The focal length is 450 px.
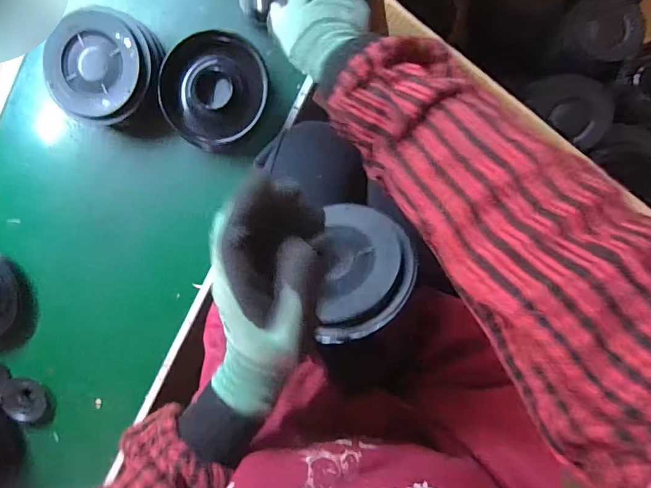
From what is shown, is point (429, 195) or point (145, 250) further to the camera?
point (145, 250)

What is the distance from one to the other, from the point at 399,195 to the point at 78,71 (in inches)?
14.71

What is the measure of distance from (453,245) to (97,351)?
475 millimetres

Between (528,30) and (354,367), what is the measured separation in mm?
724

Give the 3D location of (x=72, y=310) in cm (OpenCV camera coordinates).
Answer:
(-32.7, 8.5, 53.5)

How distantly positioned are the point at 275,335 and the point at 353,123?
176mm

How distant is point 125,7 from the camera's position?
0.509 m

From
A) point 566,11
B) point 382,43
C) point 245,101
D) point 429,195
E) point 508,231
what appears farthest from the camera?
point 566,11

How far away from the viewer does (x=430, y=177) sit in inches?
12.27

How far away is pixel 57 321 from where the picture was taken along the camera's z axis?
1.753 ft

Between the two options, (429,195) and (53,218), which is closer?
(429,195)

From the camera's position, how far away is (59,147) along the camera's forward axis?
51.5cm

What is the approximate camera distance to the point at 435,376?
1.454ft

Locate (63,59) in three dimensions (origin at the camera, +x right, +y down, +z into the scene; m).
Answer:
(-0.282, -0.199, 0.444)

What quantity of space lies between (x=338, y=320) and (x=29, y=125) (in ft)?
1.514

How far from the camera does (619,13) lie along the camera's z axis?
2.695 feet

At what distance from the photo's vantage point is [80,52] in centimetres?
44.8

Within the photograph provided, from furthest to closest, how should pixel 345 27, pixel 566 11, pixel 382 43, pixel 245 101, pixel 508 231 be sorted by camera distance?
1. pixel 566 11
2. pixel 245 101
3. pixel 345 27
4. pixel 382 43
5. pixel 508 231

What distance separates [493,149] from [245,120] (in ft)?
0.986

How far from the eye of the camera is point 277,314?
0.950 feet

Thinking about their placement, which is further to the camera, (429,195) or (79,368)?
(79,368)

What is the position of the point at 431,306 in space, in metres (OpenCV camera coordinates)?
(0.097, 0.060, 0.452)

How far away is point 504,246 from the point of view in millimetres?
268
